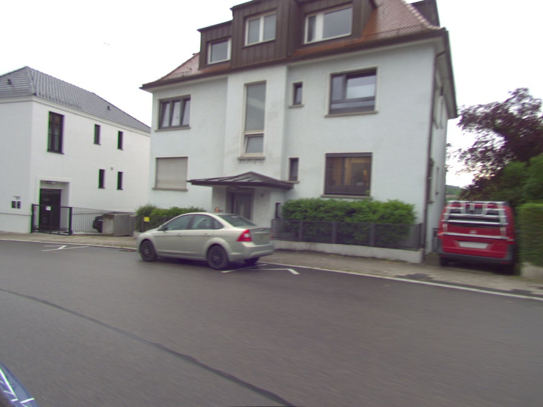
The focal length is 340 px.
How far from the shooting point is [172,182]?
17256 millimetres

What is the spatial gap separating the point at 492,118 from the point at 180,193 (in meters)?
15.5

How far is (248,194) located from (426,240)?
6.73 m

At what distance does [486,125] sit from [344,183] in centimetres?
906

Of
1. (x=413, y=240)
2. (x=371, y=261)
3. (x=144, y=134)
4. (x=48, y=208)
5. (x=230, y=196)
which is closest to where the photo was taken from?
(x=371, y=261)

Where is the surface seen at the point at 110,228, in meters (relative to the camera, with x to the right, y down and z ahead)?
(-9.55, 1.42, 19.95)

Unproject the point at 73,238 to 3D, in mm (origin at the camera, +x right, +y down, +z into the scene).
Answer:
(-10005, 1733, 17033)

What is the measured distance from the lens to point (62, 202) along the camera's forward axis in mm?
21348

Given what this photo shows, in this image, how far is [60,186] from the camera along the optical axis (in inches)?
834

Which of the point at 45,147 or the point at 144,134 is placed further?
the point at 144,134

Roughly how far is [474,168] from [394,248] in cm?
1203

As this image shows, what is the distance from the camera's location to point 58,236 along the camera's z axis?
18.1 m

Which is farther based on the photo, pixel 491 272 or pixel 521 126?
pixel 521 126

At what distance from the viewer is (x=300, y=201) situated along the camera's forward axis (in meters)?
12.7

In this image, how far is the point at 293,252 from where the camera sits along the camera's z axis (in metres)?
12.4

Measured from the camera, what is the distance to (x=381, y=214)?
430 inches

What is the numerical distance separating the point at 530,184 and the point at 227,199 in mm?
12418

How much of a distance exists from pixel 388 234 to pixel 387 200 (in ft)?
4.74

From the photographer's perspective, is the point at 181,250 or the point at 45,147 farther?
the point at 45,147

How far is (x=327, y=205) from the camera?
12167 millimetres

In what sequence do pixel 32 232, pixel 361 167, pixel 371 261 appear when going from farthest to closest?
pixel 32 232 > pixel 361 167 > pixel 371 261

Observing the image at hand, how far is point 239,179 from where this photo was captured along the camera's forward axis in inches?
576

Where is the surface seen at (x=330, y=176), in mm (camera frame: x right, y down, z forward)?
(2299, -1009, 13166)
